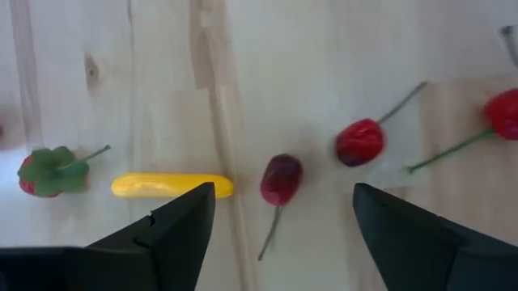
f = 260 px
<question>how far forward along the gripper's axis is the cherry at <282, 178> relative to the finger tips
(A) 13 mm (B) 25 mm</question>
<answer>A</answer>
